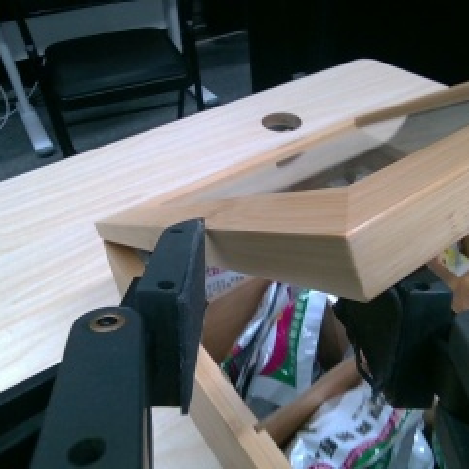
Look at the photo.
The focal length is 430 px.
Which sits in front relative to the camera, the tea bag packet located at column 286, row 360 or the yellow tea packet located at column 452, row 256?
tea bag packet
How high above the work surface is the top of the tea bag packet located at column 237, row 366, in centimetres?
7.6
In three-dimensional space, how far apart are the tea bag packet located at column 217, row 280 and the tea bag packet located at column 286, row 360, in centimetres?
6.0
